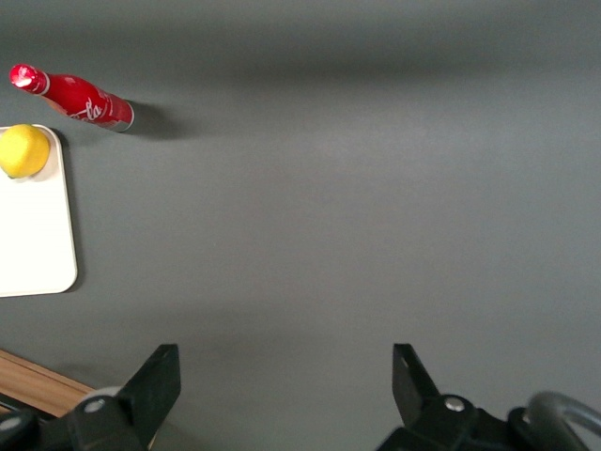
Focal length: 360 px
Of the two sideways gaps around the bottle near (69,94), is the gap to the left border the larger one?
no
After spinning the image half a turn, is the red cap near (28,79) on the left-hand side?
no
